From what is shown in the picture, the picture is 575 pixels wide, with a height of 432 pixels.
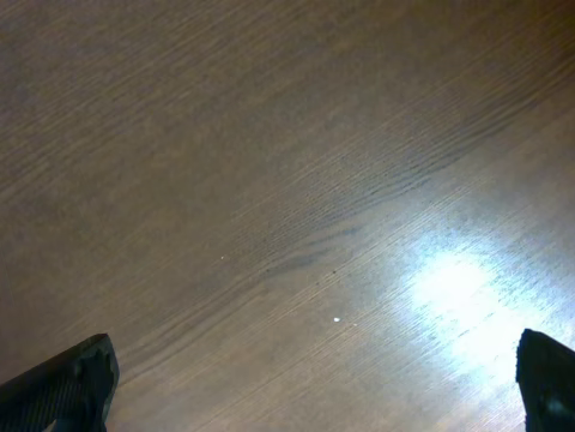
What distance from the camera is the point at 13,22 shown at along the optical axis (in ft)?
0.91

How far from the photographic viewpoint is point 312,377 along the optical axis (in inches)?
14.02

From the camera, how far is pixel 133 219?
310 mm

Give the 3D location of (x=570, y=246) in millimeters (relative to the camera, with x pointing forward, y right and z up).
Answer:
(374, 283, -30)

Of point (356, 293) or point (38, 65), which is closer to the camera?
point (38, 65)

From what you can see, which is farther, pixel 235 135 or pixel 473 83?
pixel 473 83

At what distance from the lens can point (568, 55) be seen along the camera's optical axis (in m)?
0.34

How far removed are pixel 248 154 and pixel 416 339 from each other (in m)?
0.23

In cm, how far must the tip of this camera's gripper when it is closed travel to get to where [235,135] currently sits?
24.1

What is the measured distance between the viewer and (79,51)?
0.28m

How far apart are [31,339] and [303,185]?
0.25 meters

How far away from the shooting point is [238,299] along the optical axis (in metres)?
0.33

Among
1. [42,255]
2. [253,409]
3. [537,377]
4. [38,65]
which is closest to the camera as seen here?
[537,377]

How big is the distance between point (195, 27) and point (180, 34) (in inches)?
0.50

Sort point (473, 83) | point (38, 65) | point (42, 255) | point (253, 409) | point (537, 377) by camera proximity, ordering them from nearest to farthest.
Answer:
point (537, 377), point (38, 65), point (42, 255), point (473, 83), point (253, 409)

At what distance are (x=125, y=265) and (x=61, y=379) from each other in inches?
10.21

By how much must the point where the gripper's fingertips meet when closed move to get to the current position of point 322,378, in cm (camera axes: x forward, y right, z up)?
(26.3, 2.9, -11.5)

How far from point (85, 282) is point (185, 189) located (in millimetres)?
108

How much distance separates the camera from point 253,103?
12.13 inches

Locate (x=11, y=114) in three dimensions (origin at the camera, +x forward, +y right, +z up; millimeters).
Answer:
(286, -199, 73)

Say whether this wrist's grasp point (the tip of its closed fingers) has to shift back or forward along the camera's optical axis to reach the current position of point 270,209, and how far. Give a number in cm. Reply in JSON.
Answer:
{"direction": "forward", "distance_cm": 22.9}

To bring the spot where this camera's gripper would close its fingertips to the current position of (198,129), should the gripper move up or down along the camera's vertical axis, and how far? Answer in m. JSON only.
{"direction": "up", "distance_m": 0.102}

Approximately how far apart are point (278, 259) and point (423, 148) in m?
0.16

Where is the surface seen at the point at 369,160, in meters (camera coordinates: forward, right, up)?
(0.329, 0.070, 0.047)

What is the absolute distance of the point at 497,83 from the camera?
1.095 ft

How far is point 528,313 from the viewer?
38.0 cm

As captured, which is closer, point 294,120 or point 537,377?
point 537,377
